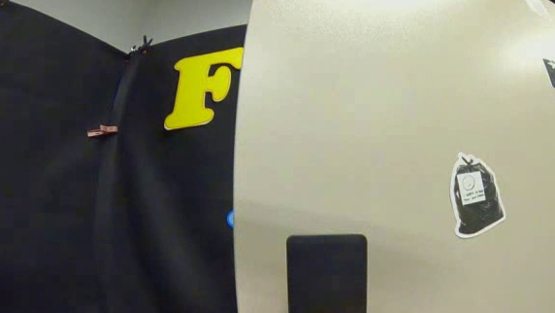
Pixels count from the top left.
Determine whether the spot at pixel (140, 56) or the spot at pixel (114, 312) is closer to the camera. The spot at pixel (114, 312).
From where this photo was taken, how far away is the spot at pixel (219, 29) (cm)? ~99.2 cm.
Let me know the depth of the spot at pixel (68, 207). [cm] ~79.1 cm.
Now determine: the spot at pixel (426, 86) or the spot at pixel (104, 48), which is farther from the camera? The spot at pixel (104, 48).
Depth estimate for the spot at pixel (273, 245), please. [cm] ~14.4 cm.
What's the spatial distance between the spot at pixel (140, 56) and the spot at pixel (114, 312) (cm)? ~90.9 cm.
